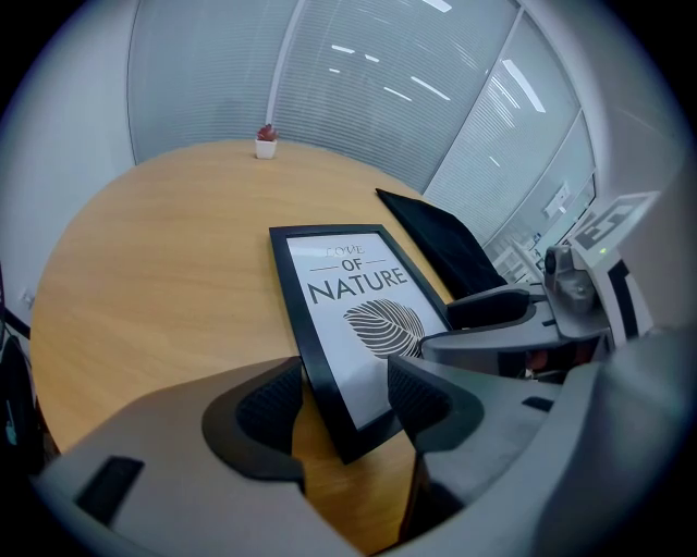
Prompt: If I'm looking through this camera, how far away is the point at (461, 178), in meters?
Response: About 0.982 m

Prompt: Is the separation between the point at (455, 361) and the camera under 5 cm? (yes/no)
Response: No

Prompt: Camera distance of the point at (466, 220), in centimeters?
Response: About 127.9 cm

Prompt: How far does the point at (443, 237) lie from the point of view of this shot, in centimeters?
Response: About 30.3 cm

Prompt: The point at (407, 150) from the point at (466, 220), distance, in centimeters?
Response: About 88.0 cm

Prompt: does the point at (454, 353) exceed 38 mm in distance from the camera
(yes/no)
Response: Yes

